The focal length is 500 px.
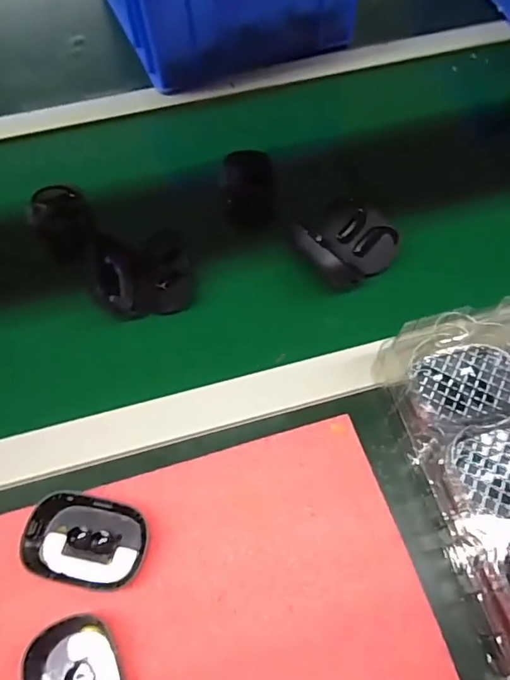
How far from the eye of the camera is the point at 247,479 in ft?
1.271

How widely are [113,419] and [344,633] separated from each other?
240 millimetres

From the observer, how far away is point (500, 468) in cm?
36.2

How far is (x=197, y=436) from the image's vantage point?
0.422 metres

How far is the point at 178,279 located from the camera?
48.5 cm

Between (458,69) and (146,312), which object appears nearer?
(146,312)

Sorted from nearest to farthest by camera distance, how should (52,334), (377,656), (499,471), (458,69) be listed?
(377,656), (499,471), (52,334), (458,69)

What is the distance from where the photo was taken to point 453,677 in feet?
1.046

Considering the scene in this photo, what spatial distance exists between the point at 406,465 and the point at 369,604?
0.107 metres

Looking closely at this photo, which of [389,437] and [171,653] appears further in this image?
[389,437]

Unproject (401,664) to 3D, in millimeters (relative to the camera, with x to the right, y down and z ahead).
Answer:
(94, 210, 322)

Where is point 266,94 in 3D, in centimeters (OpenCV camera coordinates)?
(1.5, -32.3, 65.7)

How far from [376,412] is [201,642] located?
216 mm

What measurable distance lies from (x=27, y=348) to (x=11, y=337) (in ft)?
0.060

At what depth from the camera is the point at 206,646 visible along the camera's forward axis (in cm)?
33.5

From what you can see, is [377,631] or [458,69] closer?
[377,631]

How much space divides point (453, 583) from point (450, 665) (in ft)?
0.169

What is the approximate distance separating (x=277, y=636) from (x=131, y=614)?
10.1 cm

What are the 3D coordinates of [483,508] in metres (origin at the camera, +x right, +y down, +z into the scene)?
(0.159, 0.118, 0.347)

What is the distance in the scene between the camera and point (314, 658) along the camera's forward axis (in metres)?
0.327

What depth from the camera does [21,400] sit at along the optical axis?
19.78 inches

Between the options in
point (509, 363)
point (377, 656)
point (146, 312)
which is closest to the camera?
point (377, 656)

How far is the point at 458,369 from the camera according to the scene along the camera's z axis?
401 mm
